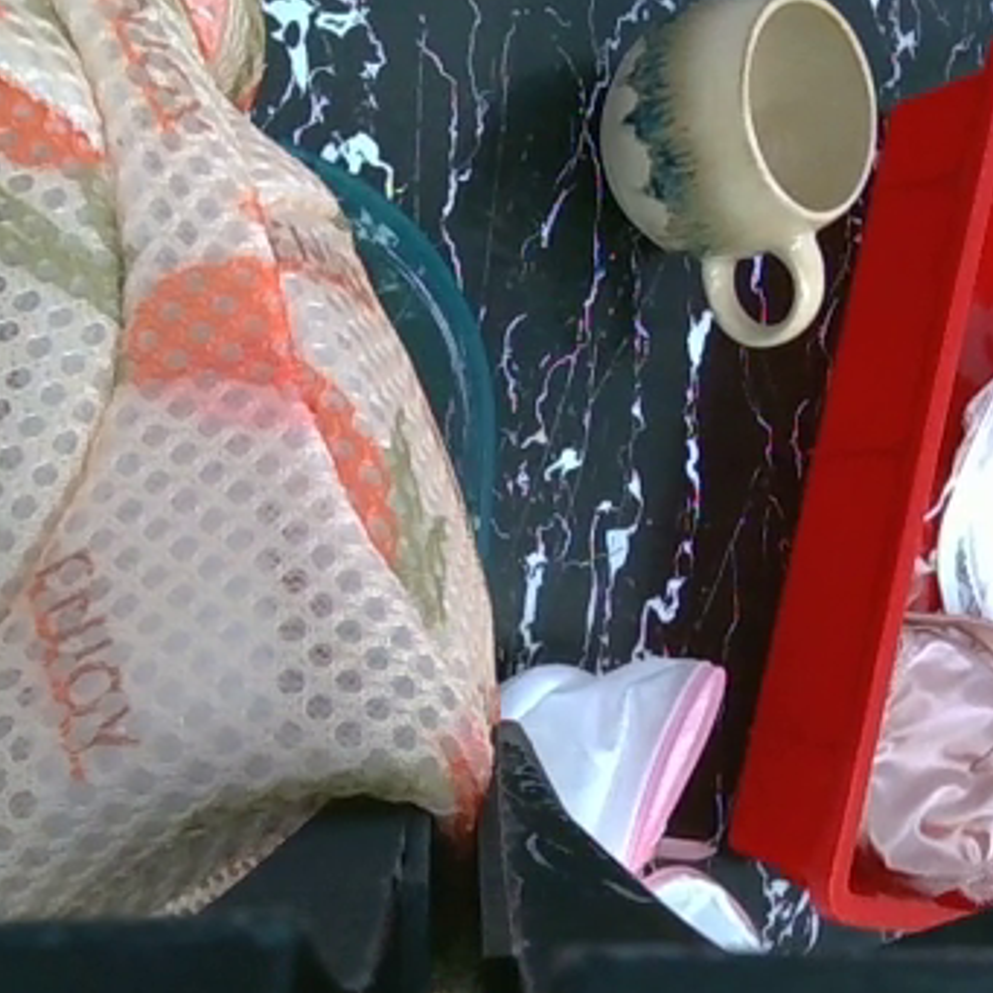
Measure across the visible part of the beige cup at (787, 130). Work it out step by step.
Physical size: about 10.9 cm
Edges: (653, 241), (867, 65)
Size in the image = sqrt((867 - 653)^2 + (241 - 65)^2) = 277 px
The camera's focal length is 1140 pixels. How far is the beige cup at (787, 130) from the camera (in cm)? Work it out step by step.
Distance = focal length * physical size / size in the image = 1140 * 10.9 / 277 = 44.9 cm
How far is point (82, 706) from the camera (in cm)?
9.9
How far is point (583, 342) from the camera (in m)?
0.491
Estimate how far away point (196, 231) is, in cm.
11.2
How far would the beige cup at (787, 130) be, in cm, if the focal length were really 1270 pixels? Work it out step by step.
Distance = focal length * physical size / size in the image = 1270 * 10.9 / 277 = 50.0 cm
